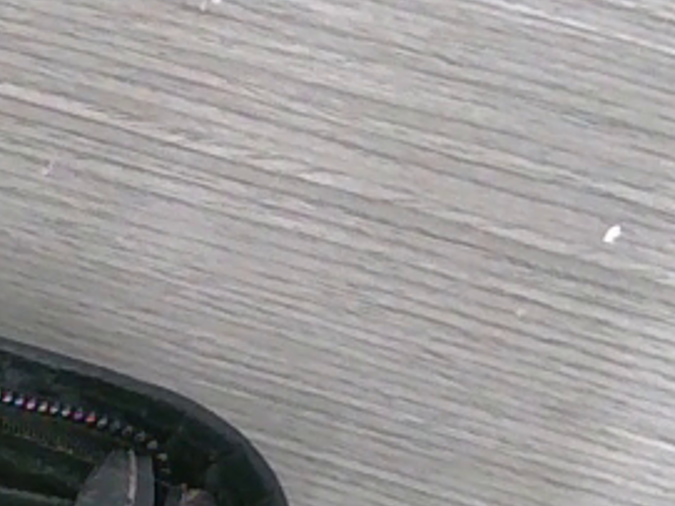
> What's the depth to the spot at pixel (579, 317) in cm? Format: JSON
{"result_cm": 21.9}
> Let me know the depth of the spot at pixel (506, 53). I need it in cm. Format: JSON
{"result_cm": 23.1}
> camera to the spot at pixel (596, 360) distance pls
I need it in cm. Format: JSON
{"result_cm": 21.7}
> I'd like the distance from the camera to the spot at pixel (178, 28). I need it in cm. Format: JSON
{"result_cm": 22.7}
> Range to the spot at pixel (310, 444) in cm? Format: JSON
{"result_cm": 20.8}
> Report the depth value at the spot at pixel (374, 233). I need it in cm. Format: JSON
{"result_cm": 22.0}
> Please report the distance between the lens and the spot at pixel (205, 300). I need it in cm. Format: JSON
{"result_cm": 21.4}
